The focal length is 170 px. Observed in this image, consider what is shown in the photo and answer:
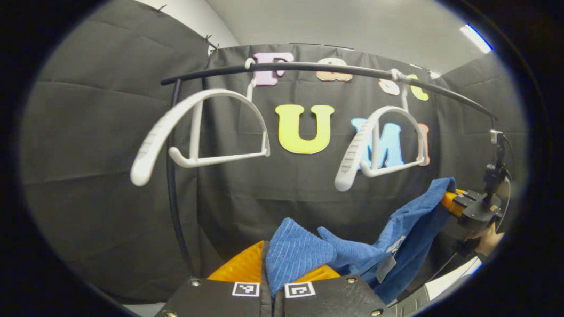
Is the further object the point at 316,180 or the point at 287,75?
the point at 287,75

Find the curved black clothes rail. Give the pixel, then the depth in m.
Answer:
(322, 68), 0.247 m

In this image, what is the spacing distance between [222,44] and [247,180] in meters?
1.948

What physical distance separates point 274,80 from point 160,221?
115.2 centimetres

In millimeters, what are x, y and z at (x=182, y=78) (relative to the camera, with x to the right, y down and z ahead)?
(-206, -192, 278)

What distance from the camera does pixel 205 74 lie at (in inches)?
10.69

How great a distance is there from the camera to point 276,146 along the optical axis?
0.915 meters

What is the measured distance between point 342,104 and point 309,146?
1.183 ft

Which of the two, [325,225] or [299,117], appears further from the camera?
[299,117]

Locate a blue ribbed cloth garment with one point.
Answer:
(396,242)

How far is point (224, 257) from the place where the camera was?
2.862 feet

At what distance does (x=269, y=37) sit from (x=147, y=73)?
2.304m

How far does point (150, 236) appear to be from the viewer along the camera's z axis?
575 mm

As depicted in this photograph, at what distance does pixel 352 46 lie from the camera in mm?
2012

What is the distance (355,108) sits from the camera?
2.997 feet

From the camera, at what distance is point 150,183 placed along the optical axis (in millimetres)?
640

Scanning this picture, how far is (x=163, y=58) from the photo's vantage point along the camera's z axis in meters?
0.609

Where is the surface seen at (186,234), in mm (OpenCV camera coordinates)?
(-521, 492, 756)
